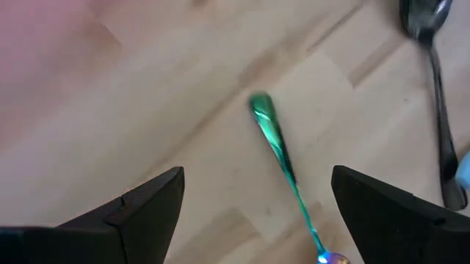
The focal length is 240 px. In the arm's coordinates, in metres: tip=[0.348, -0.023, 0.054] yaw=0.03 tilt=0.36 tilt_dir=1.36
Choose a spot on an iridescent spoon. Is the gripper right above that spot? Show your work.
Iridescent spoon: at (261, 105)
Where the gripper would land: (243, 159)
Offset right in the picture: about 0.013 m
Offset up in the picture: about 0.040 m
Picture right, in the arm's axes = (cos(yaw), sin(yaw)) = (cos(0.03), sin(0.03)) = (1.000, 0.030)
Picture up, in the arm's axes = (-sin(yaw), cos(yaw)) = (-0.030, 1.000)
Move = offset right * picture right + offset up * picture up = 0.013 * (1.000, 0.030) + 0.040 * (-0.030, 1.000) = (0.012, 0.040) m
Goal = tip + move = (0.348, -0.023) + (0.012, 0.040) = (0.360, 0.017) m
Length of the move = sqrt(0.012^2 + 0.040^2) = 0.042 m
Lined up (within 0.02 m)? 0.042 >= 0.02, so no
